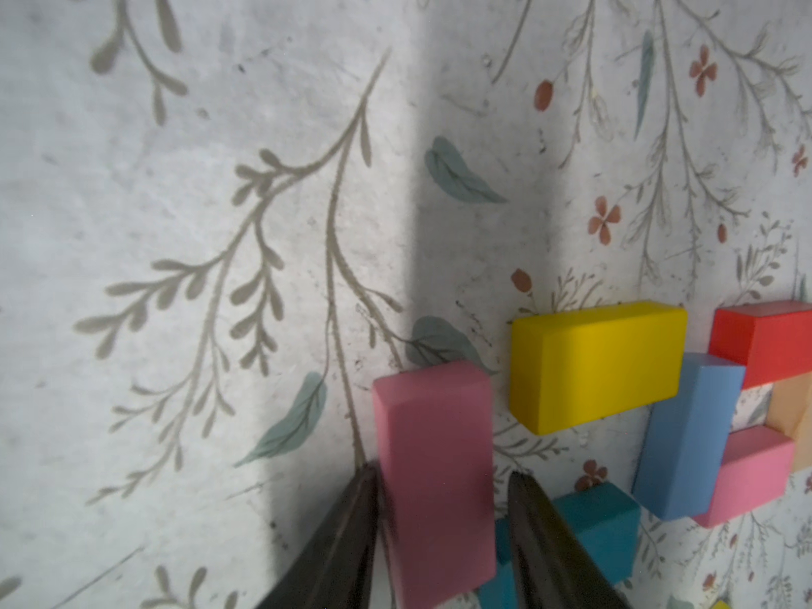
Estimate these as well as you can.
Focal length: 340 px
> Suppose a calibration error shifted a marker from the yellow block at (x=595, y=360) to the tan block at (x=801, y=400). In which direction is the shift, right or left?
right
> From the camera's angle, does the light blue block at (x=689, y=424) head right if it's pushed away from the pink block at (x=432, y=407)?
yes
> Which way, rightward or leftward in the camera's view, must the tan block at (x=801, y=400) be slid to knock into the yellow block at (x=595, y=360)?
leftward
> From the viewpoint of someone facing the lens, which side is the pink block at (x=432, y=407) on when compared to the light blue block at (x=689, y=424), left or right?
right
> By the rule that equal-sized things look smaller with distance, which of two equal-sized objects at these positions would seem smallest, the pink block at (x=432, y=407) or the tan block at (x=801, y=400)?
the tan block
